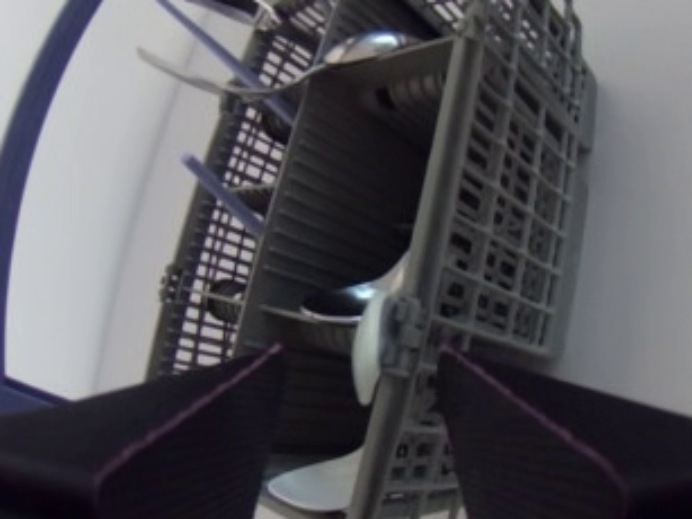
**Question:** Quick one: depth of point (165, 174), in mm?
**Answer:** 614 millimeters

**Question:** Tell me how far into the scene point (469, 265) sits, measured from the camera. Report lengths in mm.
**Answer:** 155 millimeters

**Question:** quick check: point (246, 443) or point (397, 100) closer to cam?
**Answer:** point (246, 443)

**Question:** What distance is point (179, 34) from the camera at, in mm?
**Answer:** 710 millimeters

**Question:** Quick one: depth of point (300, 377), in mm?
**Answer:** 200 millimeters

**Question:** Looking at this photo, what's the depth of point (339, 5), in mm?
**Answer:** 202 millimeters

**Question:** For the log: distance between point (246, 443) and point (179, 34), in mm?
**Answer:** 769 millimeters

